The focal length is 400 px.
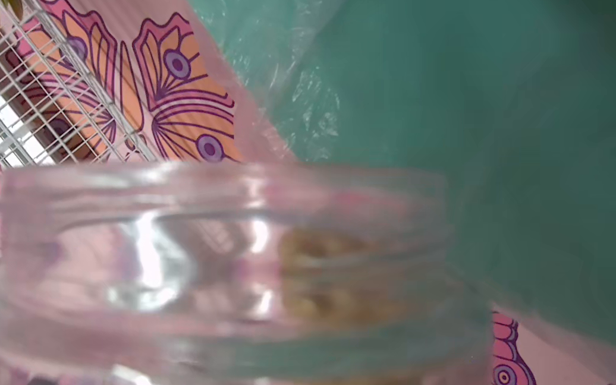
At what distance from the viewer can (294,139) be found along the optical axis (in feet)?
0.698

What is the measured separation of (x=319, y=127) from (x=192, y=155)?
0.159 metres

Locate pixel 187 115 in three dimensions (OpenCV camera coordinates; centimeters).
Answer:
(-10.5, -6.2, 33.0)

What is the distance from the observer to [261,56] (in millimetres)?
208

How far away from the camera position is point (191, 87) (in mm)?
329

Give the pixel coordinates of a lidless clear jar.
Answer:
(221, 287)

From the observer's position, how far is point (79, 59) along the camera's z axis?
0.297m

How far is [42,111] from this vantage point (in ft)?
0.926

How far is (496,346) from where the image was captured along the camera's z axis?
0.442 m

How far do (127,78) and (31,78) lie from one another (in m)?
0.075

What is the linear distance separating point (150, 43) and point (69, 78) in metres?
0.073

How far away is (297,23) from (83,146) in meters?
0.206

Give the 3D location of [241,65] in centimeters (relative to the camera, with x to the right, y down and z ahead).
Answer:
(-3.6, -6.3, 20.8)

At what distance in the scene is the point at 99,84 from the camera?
305mm

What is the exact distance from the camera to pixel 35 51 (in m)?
0.276
